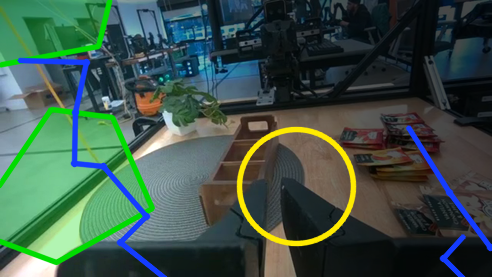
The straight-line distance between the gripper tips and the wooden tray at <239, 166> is 27 cm.
